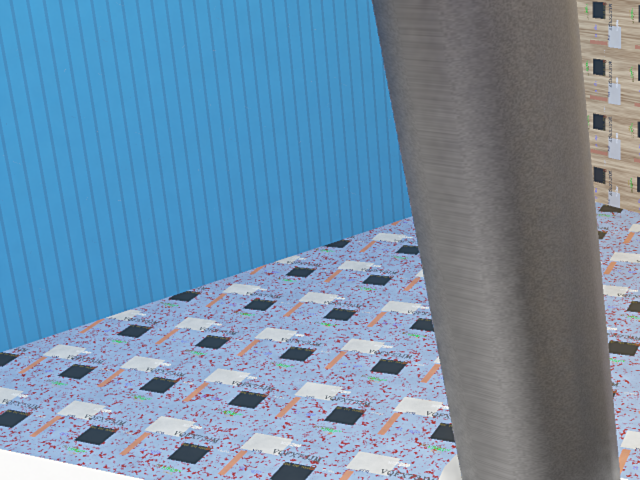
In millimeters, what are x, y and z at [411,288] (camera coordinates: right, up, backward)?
(272, -144, -3326)

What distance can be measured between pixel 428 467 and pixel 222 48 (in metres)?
1.52

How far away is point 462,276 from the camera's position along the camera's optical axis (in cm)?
37.5

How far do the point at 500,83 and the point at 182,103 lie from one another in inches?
119.24

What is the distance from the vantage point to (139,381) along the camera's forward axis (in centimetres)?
290.1

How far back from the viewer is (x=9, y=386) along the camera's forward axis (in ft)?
9.65

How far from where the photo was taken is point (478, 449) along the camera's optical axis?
0.42 metres

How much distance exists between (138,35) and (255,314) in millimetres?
864

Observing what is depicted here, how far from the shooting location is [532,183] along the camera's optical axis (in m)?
0.35

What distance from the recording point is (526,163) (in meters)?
0.35

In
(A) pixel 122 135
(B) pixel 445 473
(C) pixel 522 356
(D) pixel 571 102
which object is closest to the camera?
(D) pixel 571 102

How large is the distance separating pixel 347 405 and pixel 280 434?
7.65 inches

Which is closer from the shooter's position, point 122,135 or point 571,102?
point 571,102

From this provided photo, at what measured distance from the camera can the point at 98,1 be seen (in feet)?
10.11

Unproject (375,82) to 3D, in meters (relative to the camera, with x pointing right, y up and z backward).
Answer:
(0.184, 0.522, -3.708)

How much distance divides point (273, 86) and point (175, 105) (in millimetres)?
346

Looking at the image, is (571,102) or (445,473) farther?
(445,473)

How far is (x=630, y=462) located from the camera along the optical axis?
2340mm

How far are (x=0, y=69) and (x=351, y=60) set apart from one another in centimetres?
116.6

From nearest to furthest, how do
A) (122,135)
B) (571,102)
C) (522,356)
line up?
(571,102)
(522,356)
(122,135)

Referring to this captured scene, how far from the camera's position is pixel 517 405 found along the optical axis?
397 mm

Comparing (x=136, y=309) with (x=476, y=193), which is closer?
(x=476, y=193)

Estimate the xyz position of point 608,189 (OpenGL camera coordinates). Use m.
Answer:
(0.993, 0.174, -3.851)
